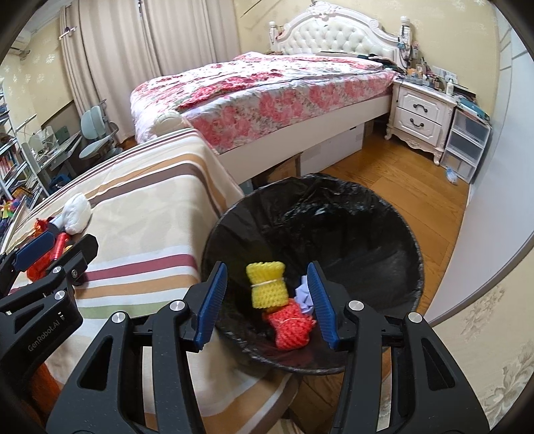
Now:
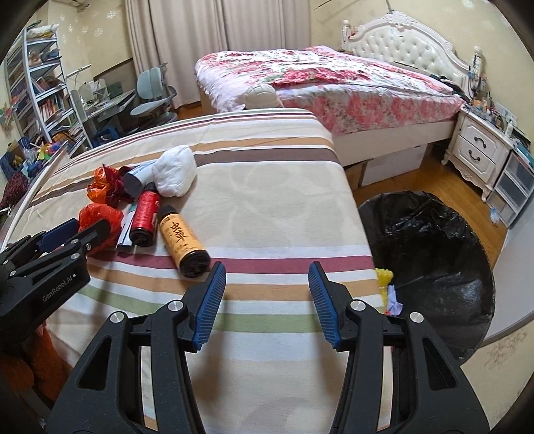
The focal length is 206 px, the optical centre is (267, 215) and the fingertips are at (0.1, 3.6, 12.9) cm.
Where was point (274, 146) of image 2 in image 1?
[144, 175]
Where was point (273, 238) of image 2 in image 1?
[121, 251]
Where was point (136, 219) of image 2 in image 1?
[53, 254]
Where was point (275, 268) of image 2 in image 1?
[117, 273]
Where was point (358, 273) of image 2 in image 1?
[169, 270]
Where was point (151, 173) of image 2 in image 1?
[62, 219]
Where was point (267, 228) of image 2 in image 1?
[119, 244]
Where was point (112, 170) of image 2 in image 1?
[44, 221]
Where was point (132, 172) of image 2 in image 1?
[52, 221]
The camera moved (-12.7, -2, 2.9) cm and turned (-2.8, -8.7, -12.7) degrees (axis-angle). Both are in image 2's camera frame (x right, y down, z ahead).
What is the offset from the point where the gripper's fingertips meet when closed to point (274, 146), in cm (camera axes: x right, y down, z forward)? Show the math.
Match in image 1: (144, 175)
Lens distortion: too large to triangulate
Estimated depth: about 24.9 cm
Right of the camera: about 0.8 cm
Down from the camera: about -8.7 cm
Offset = (right, down, depth) - fingertips = (0.8, -8.7, 24.9) - (0.1, 3.6, 12.9) = (0.7, -12.3, 12.0) cm
Is that point where the fingertips would close? no
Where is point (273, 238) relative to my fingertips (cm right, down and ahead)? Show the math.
Match in image 1: (121, 251)
Lens distortion: too large to triangulate
Estimated depth: about 15.7 cm
Right of the camera = (x - centre x) * depth / focal length = (273 - 267) * 15.7 / 206 = 0.5 cm
Down from the camera = (y - centre y) * depth / focal length = (238 - 215) * 15.7 / 206 = 1.8 cm
Offset = (right, down, depth) - fingertips = (0.5, 1.8, 15.7) - (0.1, 3.6, 12.9) = (0.4, -1.8, 2.8) cm
Is that point where the fingertips would close? no
